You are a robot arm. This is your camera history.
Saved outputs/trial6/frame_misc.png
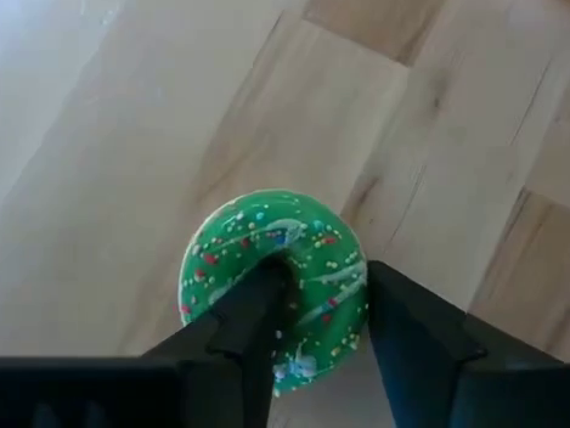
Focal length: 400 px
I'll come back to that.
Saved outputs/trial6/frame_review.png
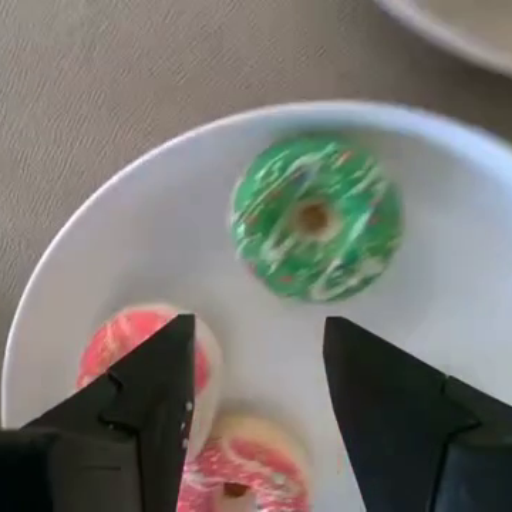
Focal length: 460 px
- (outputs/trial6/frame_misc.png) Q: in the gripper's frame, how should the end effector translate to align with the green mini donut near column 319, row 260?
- Left 0.5 cm and up 1.6 cm.
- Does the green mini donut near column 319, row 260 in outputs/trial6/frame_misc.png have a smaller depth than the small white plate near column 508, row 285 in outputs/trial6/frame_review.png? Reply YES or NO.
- YES.
